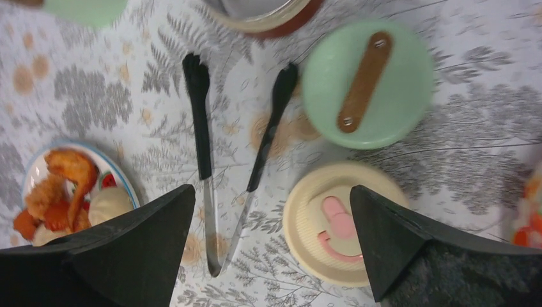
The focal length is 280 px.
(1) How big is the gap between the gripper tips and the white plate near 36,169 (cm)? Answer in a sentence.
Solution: The distance separating the white plate near 36,169 from the fingertips is 38.4 cm.
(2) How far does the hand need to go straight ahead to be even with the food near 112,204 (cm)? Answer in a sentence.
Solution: The forward distance from the fingertips along the approach axis to the food near 112,204 is 7.1 cm.
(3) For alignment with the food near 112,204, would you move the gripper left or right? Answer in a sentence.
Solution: To line up with the food near 112,204, the gripper must shift left.
